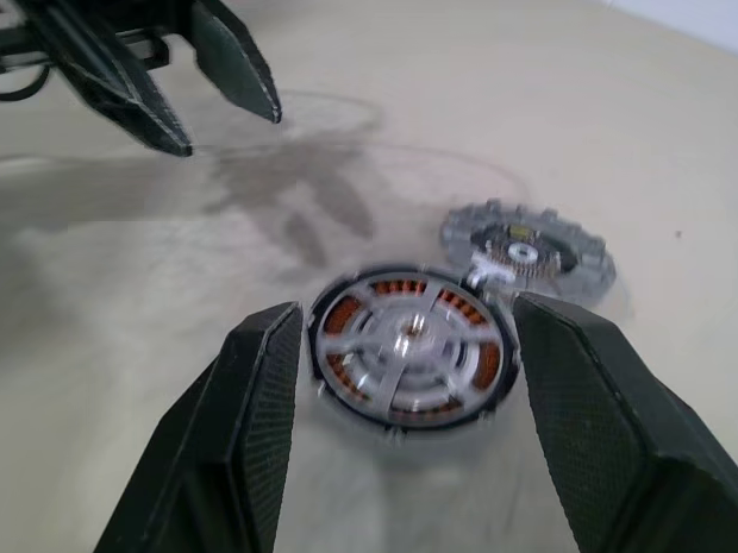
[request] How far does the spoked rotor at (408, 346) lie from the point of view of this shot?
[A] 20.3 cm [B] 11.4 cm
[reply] [A] 20.3 cm
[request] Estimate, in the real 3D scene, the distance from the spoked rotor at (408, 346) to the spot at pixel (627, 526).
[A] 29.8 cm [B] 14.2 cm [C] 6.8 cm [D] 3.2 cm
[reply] [B] 14.2 cm
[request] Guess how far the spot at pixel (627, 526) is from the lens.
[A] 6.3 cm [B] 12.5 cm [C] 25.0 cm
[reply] [A] 6.3 cm
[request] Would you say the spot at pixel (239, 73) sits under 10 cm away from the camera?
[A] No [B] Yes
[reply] [A] No
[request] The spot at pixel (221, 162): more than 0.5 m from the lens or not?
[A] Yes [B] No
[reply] [B] No
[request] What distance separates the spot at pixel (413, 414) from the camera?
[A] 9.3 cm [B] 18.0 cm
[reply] [B] 18.0 cm
